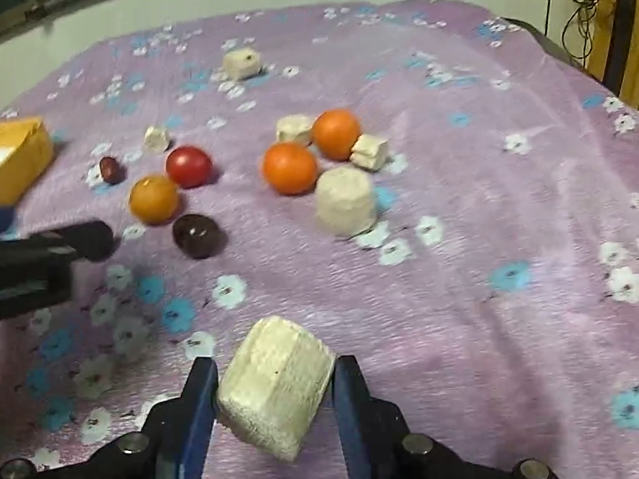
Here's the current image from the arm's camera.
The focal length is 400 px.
- how wide the red egg-shaped fruit at x=187, y=163 is?
- Looks like 32mm.
- Which would the camera see as farther away: the red egg-shaped fruit at x=187, y=163 or the dark round fruit at x=198, y=237?
- I'd go with the red egg-shaped fruit.
- Tell me if the dark round fruit at x=198, y=237 would slide into a 72mm opening without touching the sides. (Y/N)
- Y
